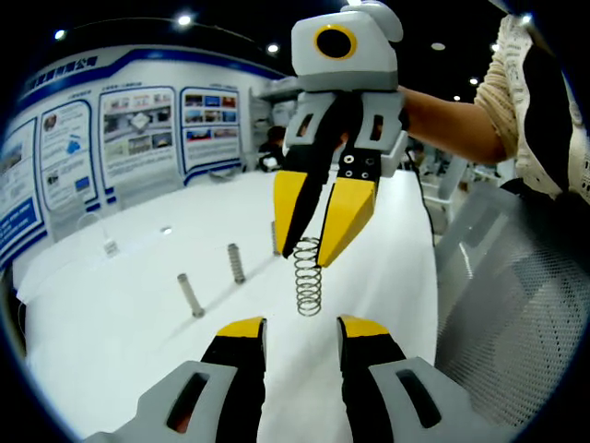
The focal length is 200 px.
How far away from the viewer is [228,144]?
238.9cm

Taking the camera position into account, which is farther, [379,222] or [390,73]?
[379,222]

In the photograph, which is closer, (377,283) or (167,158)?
(377,283)

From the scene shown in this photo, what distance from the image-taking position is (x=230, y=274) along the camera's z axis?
0.272m

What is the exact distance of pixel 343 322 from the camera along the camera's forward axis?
0.092m

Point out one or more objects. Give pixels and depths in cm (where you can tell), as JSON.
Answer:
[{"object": "spring", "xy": [309, 281]}, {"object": "bare pin", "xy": [191, 295], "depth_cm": 18.1}]

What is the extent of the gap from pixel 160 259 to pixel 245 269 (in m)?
0.183

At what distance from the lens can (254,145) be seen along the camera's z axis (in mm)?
2799

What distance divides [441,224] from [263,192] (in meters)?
1.032

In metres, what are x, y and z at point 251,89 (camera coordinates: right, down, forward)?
(-0.717, -2.112, 2.411)

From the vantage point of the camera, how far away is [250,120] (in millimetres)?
2585

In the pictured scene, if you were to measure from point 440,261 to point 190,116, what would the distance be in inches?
100.55

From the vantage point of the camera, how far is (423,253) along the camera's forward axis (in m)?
0.297

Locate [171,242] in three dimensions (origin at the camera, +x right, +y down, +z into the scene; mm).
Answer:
(-283, 36, 369)

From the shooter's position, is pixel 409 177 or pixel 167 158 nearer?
pixel 409 177

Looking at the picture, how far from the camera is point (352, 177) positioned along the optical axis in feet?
0.309

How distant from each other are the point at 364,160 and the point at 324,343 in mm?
165

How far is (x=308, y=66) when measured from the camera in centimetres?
10.3
